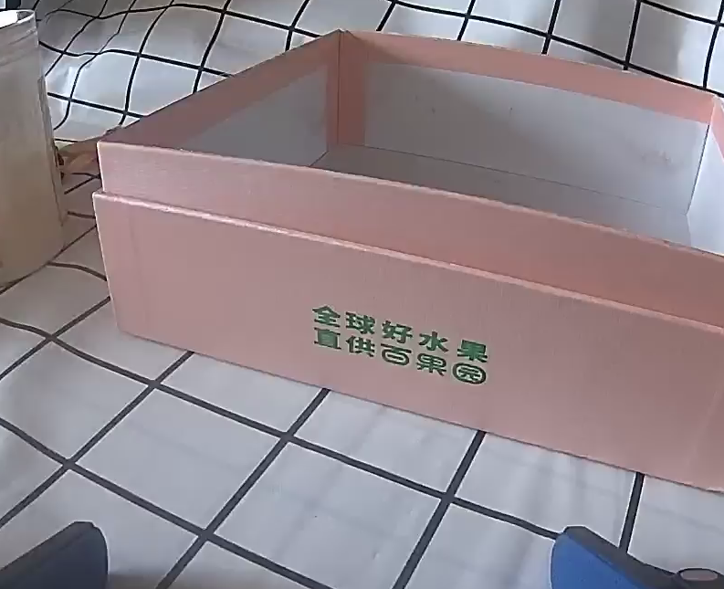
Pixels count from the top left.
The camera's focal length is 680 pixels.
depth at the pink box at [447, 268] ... 172 mm
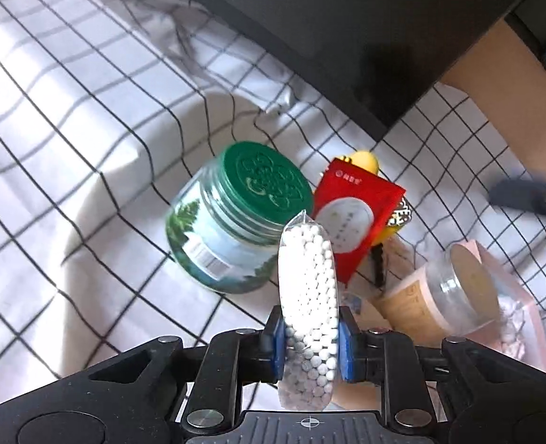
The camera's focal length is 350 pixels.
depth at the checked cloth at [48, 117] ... 214 mm
